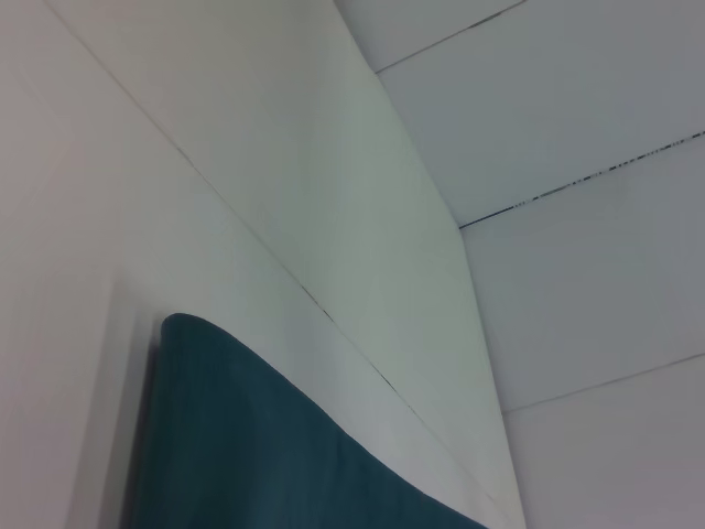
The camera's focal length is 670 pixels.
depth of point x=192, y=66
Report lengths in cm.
44.3
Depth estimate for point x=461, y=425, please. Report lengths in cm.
77.7
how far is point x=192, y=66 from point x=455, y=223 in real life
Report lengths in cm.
88.6
